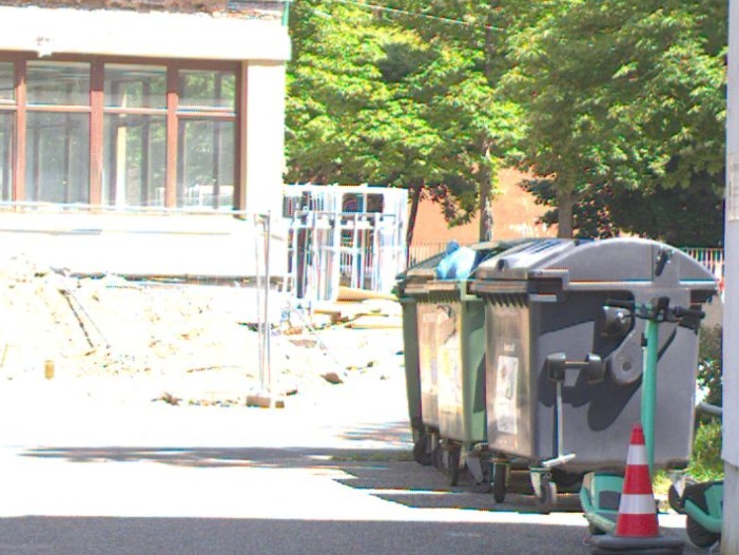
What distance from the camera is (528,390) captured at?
19303mm

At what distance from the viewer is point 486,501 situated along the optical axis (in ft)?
65.0

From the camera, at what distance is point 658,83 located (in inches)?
2662

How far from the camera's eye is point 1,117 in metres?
69.0

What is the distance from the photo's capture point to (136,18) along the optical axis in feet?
188

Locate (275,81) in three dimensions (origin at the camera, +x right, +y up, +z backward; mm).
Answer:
(-1514, 3146, -58694)

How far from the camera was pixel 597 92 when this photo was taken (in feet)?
225

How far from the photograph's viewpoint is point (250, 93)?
198 ft

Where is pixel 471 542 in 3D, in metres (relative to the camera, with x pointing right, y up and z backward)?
(0.48, -1.23, -16.88)

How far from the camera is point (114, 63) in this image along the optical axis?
58.1 metres

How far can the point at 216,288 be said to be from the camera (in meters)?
47.0
